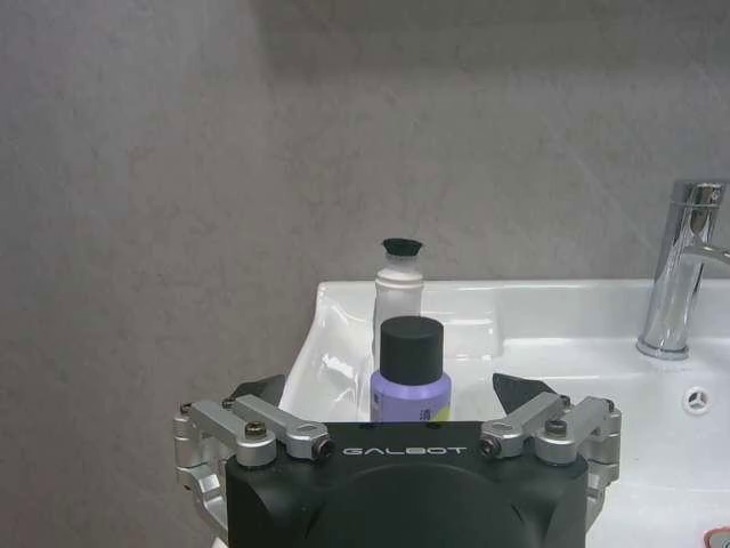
the black cap near column 412, row 339 grip opening (millimeters): 32
the white bottle near column 399, row 282 vs the black cap near column 412, row 339 farther: white bottle
